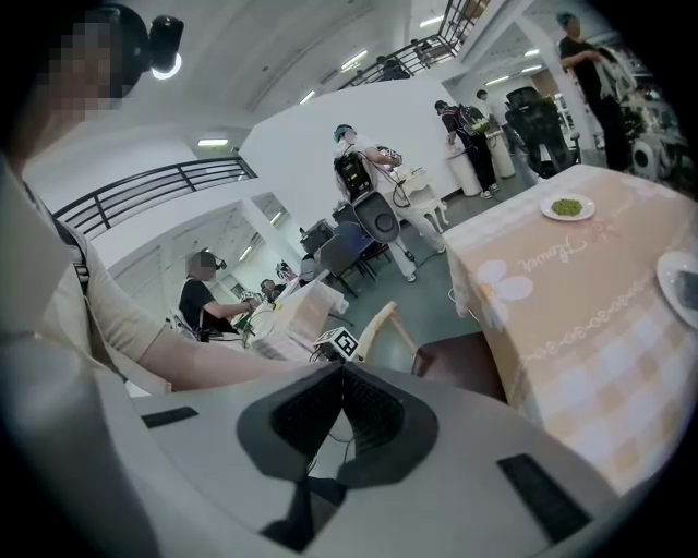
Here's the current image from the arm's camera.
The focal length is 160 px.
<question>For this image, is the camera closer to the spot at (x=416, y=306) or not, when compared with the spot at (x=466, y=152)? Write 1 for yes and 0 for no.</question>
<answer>1</answer>
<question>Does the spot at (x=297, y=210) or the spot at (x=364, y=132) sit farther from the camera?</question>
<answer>The spot at (x=297, y=210) is farther.</answer>
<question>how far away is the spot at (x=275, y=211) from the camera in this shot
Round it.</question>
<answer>Looks like 3.8 metres.</answer>
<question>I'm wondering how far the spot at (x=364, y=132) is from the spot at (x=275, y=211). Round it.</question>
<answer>Around 2.7 metres, point to point.</answer>
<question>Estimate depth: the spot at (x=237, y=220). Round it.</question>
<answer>Close to 3.5 metres.</answer>
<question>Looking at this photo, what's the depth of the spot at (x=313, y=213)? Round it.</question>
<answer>Depth: 3.3 metres.</answer>
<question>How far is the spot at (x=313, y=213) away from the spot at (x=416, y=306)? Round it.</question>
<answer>Approximately 2.9 metres.</answer>
